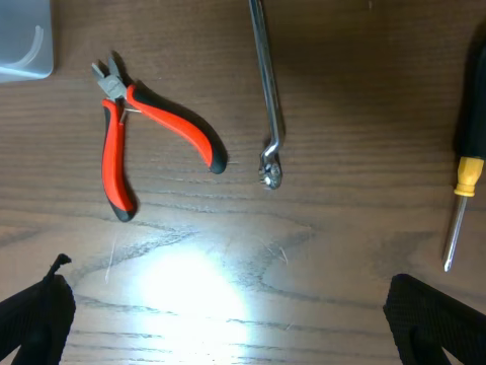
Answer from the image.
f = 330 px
Input: How far to the left or right of where the gripper is pointing is the pliers?
Output: 67mm left, approximately.
Input: What vertical jog, in the tool frame, puts the fingertips in line with the pliers?
Output: Jog 35mm up.
